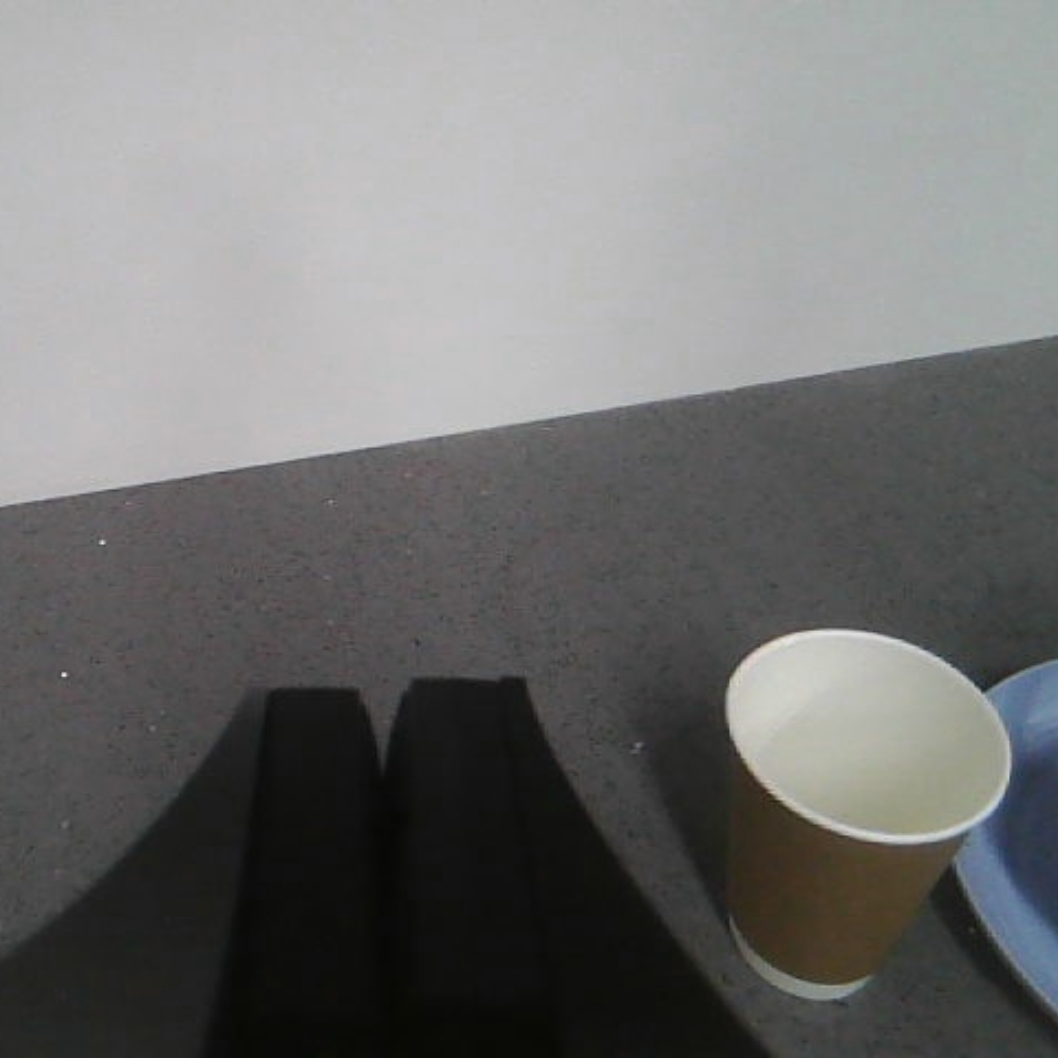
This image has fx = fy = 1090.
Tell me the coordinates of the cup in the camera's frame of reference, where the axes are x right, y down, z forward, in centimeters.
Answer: (18.3, 10.2, 40.9)
